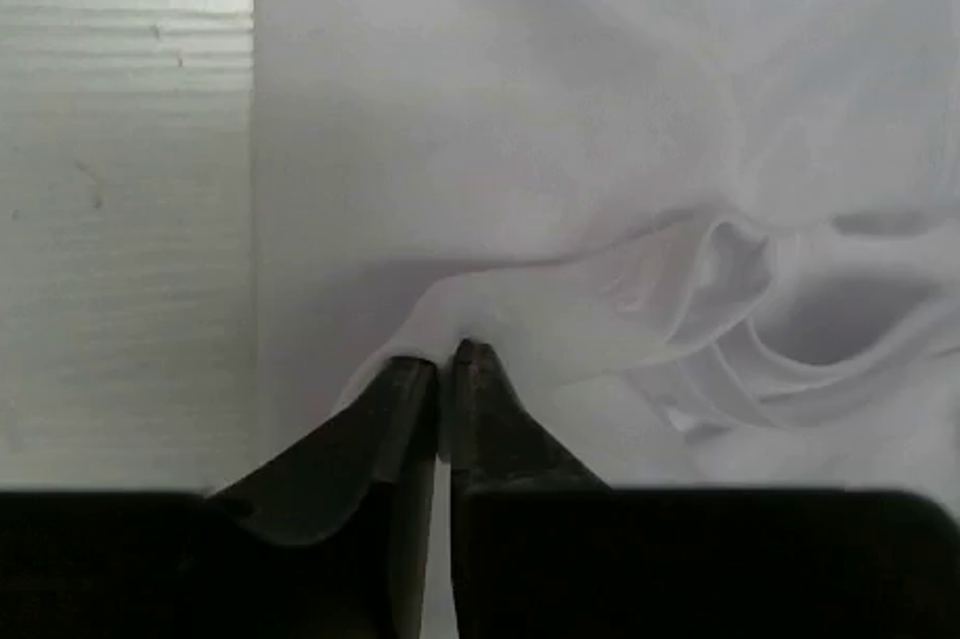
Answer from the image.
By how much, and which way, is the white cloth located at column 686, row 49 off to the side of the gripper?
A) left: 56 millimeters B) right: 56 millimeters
B) right: 56 millimeters
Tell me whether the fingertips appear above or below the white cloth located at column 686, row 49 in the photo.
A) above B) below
B) below
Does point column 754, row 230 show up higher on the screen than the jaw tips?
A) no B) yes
B) yes
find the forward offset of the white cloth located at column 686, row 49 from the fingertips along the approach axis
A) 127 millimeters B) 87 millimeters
B) 87 millimeters
